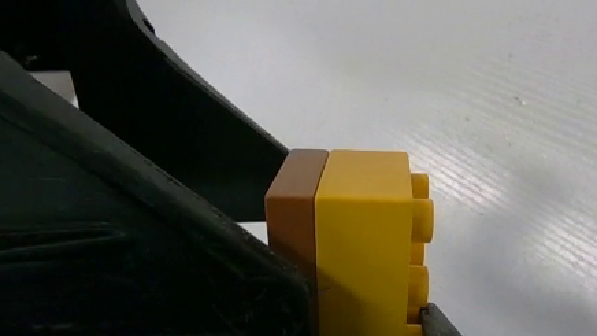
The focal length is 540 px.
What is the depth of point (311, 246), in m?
0.108
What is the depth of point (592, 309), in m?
0.305
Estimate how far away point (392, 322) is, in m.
0.116
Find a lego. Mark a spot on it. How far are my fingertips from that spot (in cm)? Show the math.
Where the fingertips would meet: pixel (353, 316), depth ~ 14.9 cm
Lego: pixel (373, 206), depth ~ 10.4 cm
Forward = object depth - fingertip depth = 10.4 - 14.9 = -4.5 cm
Right of the fingertips ~ 0.5 cm
Down from the fingertips ~ -2.7 cm
Straight-line distance = sqrt(forward**2 + right**2 + down**2) = sqrt((-4.5)**2 + 0.5**2 + (-2.7)**2) = 5.3 cm
